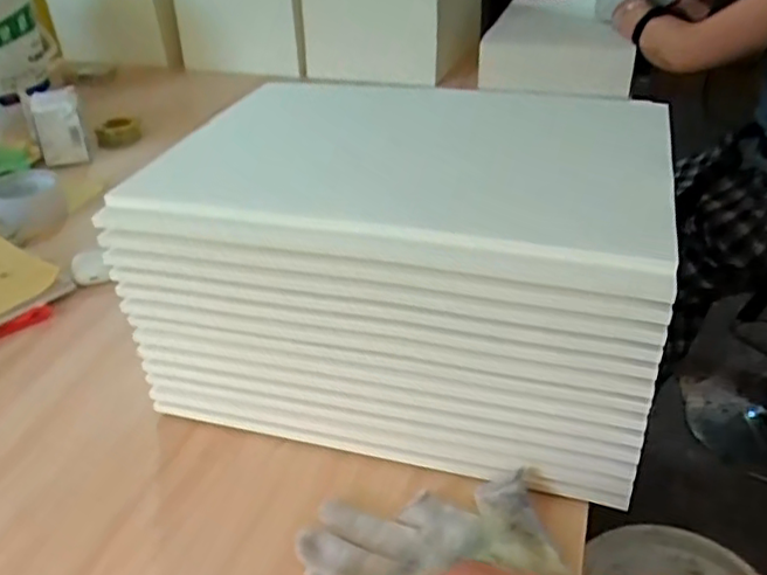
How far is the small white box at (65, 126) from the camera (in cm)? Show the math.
Endpoints: (51, 89), (71, 164)
True size ≈ 11.6 cm
Apparent size = √((71 − 51)² + (164 − 89)²) = 78 px
Focal length ≈ 700 px
Depth = focal length × true size / apparent size = 700 × 11.6 / 78 = 104.1 cm
